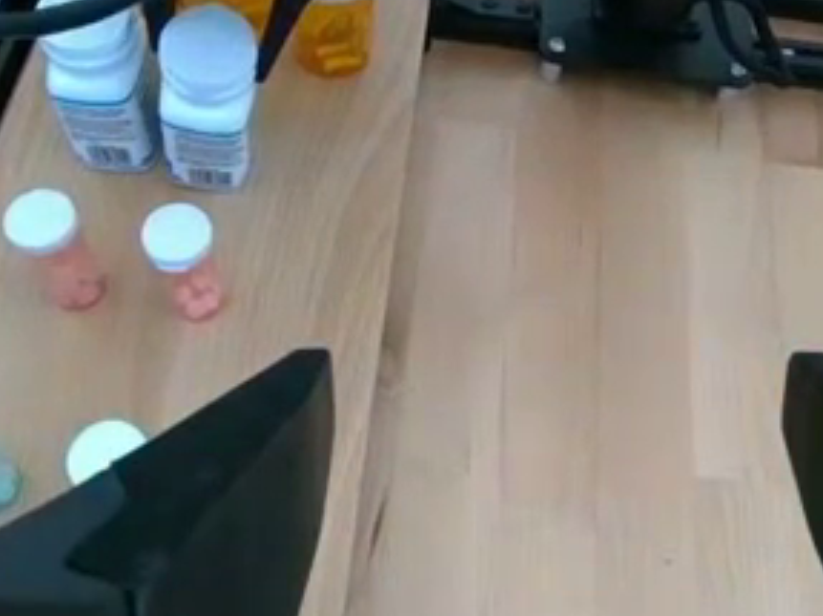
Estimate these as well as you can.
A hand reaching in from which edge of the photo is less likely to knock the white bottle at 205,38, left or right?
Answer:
right
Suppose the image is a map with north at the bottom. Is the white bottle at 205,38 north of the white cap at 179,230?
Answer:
no
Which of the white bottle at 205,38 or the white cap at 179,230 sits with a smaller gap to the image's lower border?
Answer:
the white cap
